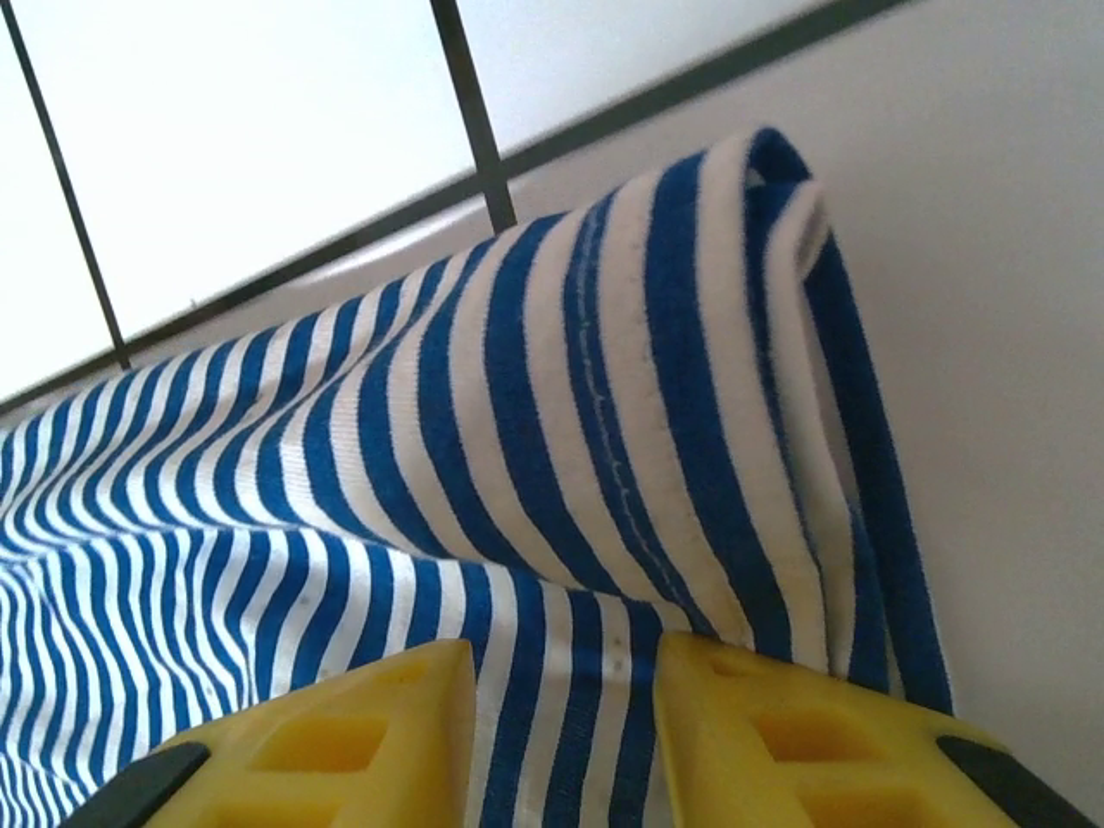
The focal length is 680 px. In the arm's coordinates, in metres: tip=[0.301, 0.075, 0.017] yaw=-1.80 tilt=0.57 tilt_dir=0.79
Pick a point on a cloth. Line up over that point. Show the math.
Cloth: pixel (599, 432)
Where the gripper would land: (574, 664)
Offset right in the image ≈ 0.011 m
Offset up in the image ≈ 0.036 m
Image right, in the arm's axes = (cos(yaw), sin(yaw)) = (cos(-1.80), sin(-1.80)) = (-0.227, -0.974)
Image up, in the arm's axes = (-sin(yaw), cos(yaw)) = (0.974, -0.227)
Move = offset right × image right + offset up × image up = 0.011 × (-0.227, -0.974) + 0.036 × (0.974, -0.227) = (0.033, -0.019) m
Target = tip + move = (0.301, 0.075) + (0.033, -0.019) = (0.334, 0.056) m
Length of the move = √(0.033² + (-0.019)²) = 0.038 m
Lined up before moving (within 0.02 m)? 0.038 ≥ 0.02, so no
